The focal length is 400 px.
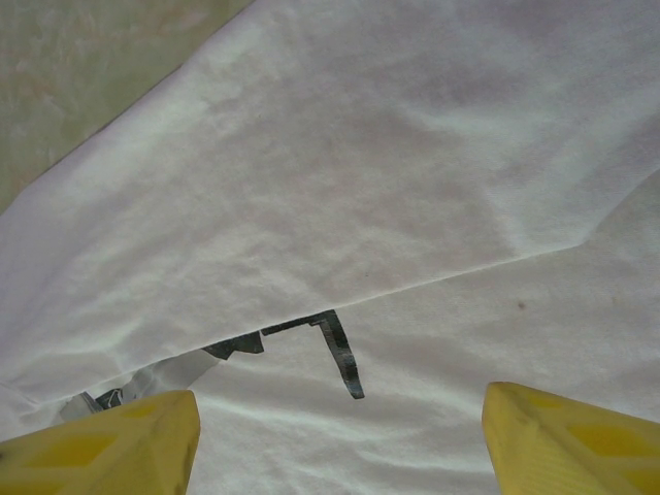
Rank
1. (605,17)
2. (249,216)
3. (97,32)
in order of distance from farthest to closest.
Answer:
(97,32), (249,216), (605,17)

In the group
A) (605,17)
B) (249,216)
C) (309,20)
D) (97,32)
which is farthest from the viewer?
(97,32)

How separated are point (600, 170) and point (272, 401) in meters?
0.181

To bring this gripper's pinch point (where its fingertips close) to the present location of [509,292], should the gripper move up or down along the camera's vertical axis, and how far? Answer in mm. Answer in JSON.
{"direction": "up", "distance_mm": 19}

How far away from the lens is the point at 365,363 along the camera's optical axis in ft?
0.608

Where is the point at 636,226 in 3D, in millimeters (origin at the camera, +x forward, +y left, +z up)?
(135, -103, 7)

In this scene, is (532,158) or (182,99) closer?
(532,158)

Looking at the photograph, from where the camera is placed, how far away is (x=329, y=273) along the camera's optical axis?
18.7 centimetres

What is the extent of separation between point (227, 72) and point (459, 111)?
114 millimetres

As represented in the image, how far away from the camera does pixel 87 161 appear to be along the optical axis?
0.823 ft

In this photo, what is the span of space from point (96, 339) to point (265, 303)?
0.470 feet

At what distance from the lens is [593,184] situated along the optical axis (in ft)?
0.454

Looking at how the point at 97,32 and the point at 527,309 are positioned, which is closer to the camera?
the point at 527,309

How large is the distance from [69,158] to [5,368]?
0.513 ft

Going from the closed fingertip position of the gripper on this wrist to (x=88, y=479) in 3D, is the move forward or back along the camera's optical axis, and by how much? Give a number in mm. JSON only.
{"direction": "back", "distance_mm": 35}

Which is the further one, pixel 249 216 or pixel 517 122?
pixel 249 216

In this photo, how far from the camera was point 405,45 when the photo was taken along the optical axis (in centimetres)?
15.9

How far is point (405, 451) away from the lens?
18.2 cm

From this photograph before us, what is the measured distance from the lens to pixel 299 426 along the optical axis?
20.7 centimetres

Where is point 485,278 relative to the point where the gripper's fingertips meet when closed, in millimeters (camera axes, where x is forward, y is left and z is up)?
(65, -58, 24)

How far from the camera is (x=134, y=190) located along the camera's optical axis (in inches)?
9.28

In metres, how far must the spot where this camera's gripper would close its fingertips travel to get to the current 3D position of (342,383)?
0.103

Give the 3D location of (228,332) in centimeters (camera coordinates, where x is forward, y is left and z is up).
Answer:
(21.9, 5.7, -4.6)

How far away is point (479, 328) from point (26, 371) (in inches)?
11.41

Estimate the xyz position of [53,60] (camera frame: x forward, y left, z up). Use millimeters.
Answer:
(252, 178, 119)

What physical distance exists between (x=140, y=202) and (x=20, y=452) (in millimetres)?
190

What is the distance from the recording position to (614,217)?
0.137 metres
